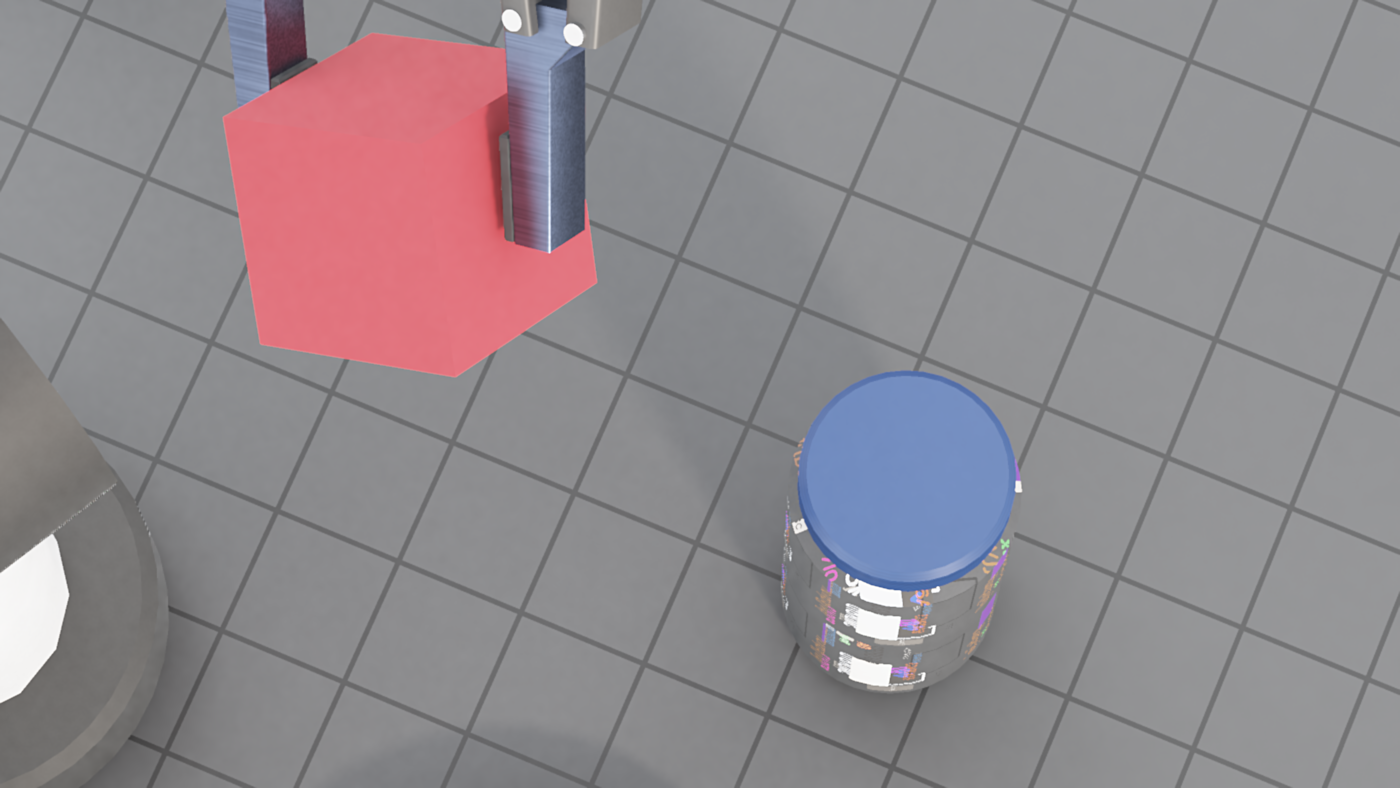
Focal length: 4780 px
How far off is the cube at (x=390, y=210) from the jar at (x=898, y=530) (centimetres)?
27 centimetres
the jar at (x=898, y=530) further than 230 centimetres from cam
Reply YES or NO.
NO
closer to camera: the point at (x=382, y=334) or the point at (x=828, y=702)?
the point at (x=382, y=334)
